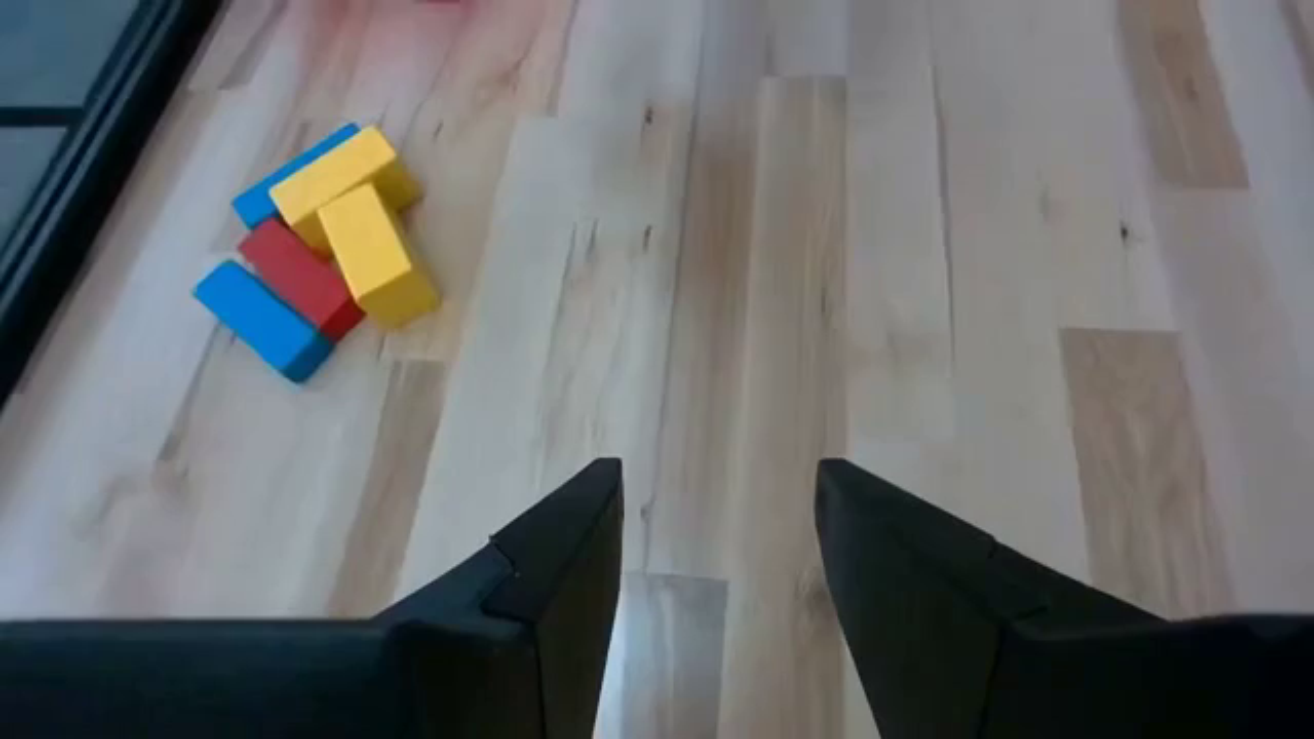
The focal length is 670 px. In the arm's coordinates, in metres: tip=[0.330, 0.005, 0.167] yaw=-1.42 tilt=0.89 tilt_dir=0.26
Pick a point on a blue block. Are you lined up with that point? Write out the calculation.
Blue block: at (267, 325)
Where the gripper would land if lowered straight down: (752, 642)
Gap right in the image: about -0.216 m
Gap up in the image: about 0.140 m
Image right, in the arm's axes = (cos(yaw), sin(yaw)) = (cos(-1.42), sin(-1.42)) = (0.150, -0.989)
Image up, in the arm's axes = (-sin(yaw), cos(yaw)) = (0.989, 0.150)
Move = gap right * image right + gap up * image up = -0.216 * (0.150, -0.989) + 0.140 * (0.989, 0.150) = (0.106, 0.235) m
New position = tip + move = (0.330, 0.005) + (0.106, 0.235) = (0.436, 0.240) m
Distance to move = sqrt(0.106^2 + 0.235^2) = 0.258 m
Lined up (within 0.02 m)? 0.258 >= 0.02, so no
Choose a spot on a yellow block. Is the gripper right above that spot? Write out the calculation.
Yellow block: at (362, 161)
Where the gripper would land if lowered straight down: (752, 642)
Gap right in the image: about -0.175 m
Gap up in the image: about 0.219 m
Image right, in the arm's axes = (cos(yaw), sin(yaw)) = (cos(-1.42), sin(-1.42)) = (0.150, -0.989)
Image up, in the arm's axes = (-sin(yaw), cos(yaw)) = (0.989, 0.150)
Move = gap right * image right + gap up * image up = -0.175 * (0.150, -0.989) + 0.219 * (0.989, 0.150) = (0.190, 0.206) m
New position = tip + move = (0.330, 0.005) + (0.190, 0.206) = (0.520, 0.211) m
Distance to move = sqrt(0.190^2 + 0.206^2) = 0.280 m
Lined up (within 0.02 m)? 0.280 >= 0.02, so no
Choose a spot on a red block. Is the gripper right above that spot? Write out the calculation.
Red block: at (302, 278)
Where the gripper would land if lowered straight down: (752, 642)
Gap right in the image: about -0.204 m
Gap up in the image: about 0.164 m
Image right, in the arm's axes = (cos(yaw), sin(yaw)) = (cos(-1.42), sin(-1.42)) = (0.150, -0.989)
Image up, in the arm's axes = (-sin(yaw), cos(yaw)) = (0.989, 0.150)
Move = gap right * image right + gap up * image up = -0.204 * (0.150, -0.989) + 0.164 * (0.989, 0.150) = (0.132, 0.226) m
New position = tip + move = (0.330, 0.005) + (0.132, 0.226) = (0.462, 0.231) m
Distance to move = sqrt(0.132^2 + 0.226^2) = 0.262 m
Lined up (within 0.02 m)? 0.262 >= 0.02, so no
